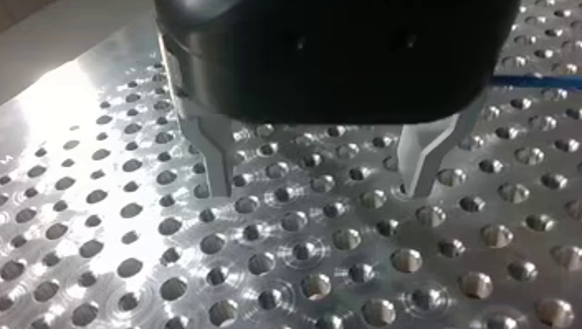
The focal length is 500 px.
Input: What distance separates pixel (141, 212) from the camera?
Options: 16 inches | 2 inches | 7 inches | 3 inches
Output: 7 inches
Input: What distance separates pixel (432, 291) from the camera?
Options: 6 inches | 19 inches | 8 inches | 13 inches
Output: 6 inches
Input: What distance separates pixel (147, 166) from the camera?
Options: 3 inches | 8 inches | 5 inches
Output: 8 inches
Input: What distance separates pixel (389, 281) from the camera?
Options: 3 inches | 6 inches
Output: 6 inches
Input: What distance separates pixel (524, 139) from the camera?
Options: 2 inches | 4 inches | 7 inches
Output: 7 inches
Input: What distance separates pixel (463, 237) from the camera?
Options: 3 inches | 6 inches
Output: 6 inches
